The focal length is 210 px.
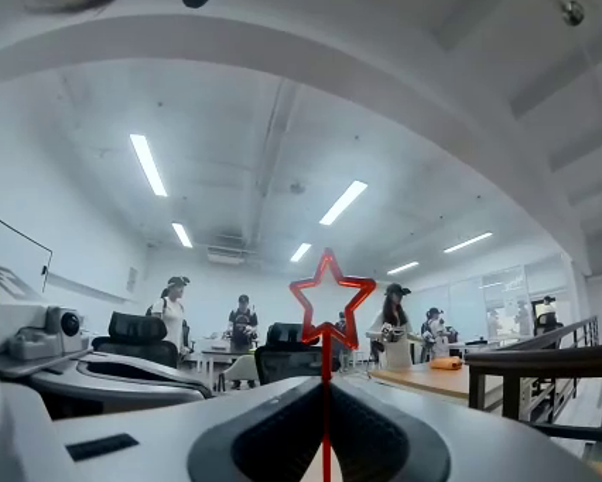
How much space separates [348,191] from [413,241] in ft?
14.052

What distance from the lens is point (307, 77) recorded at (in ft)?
3.008

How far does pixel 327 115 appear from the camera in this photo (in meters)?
2.745

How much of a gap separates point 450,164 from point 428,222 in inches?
82.37

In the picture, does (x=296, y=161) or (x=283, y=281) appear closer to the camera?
(x=296, y=161)

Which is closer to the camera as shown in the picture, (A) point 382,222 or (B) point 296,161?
(B) point 296,161

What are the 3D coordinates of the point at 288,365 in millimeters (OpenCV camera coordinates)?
(-100, 827, 1290)

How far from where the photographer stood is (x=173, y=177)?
3.658 meters

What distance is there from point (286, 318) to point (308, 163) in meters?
4.063

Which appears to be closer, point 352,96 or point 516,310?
point 352,96

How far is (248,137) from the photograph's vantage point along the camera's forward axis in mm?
2942

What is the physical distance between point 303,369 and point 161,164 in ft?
12.506

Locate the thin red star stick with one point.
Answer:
(334, 294)

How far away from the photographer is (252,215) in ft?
15.939

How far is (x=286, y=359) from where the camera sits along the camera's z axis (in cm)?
131.1

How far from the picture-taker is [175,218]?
4937mm

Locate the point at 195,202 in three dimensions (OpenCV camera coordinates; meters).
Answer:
(-2.215, -0.833, 4.405)

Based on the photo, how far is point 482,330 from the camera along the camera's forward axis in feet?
12.693
